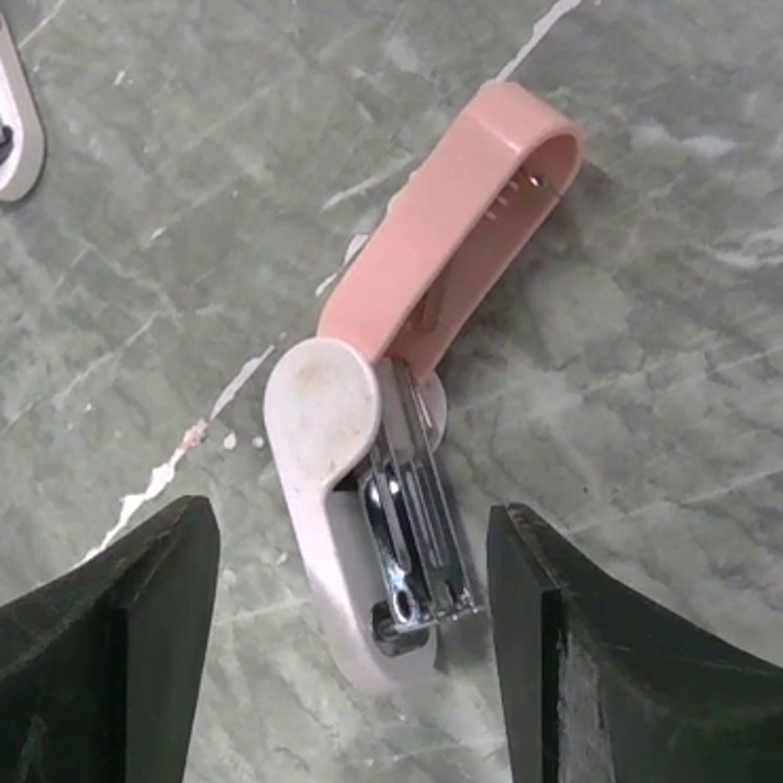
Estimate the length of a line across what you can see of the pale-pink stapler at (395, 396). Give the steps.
Real span ~ 10.0 cm
Edge pixels: (335, 662), (460, 115)
Span in pixels = sqrt((460 - 335)**2 + (662 - 115)**2) = 561 px
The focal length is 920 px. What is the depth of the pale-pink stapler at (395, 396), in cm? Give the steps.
Depth = focal length * real span / span in pixels = 920 * 10.0 / 561 = 16.4 cm
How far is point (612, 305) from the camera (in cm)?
16.7
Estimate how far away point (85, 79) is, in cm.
25.2
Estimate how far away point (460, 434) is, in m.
0.18
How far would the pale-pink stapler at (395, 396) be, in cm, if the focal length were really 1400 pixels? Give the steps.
Depth = focal length * real span / span in pixels = 1400 * 10.0 / 561 = 25.0 cm
